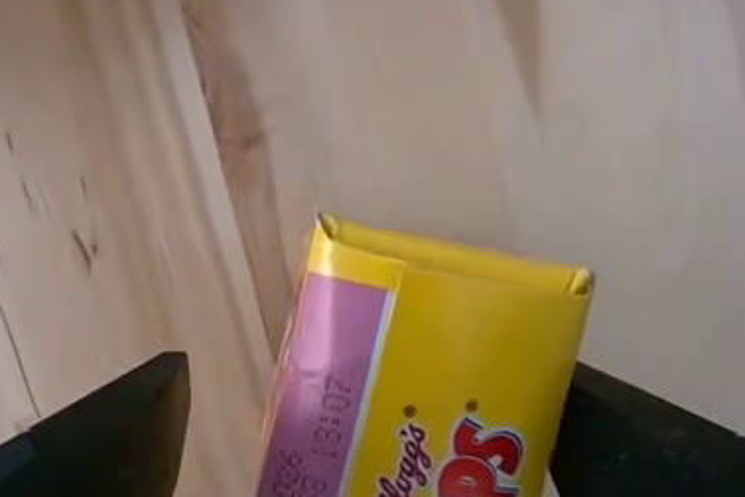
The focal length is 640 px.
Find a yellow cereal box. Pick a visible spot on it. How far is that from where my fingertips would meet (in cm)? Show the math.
Where the fingertips would meet: at (370, 386), depth ≈ 11.0 cm
Yellow cereal box: at (436, 328), depth ≈ 8.4 cm
Forward = object depth − fingertip depth = 8.4 − 11.0 = -2.6 cm
Right of the fingertips ≈ 0.6 cm
Down from the fingertips ≈ -1.2 cm
Distance = √(forward² + right² + down²) = √((-2.6)² + 0.6² + (-1.2)²) = 2.9 cm
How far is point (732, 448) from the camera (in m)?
0.07
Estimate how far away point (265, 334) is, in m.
0.21
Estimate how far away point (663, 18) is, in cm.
21.5
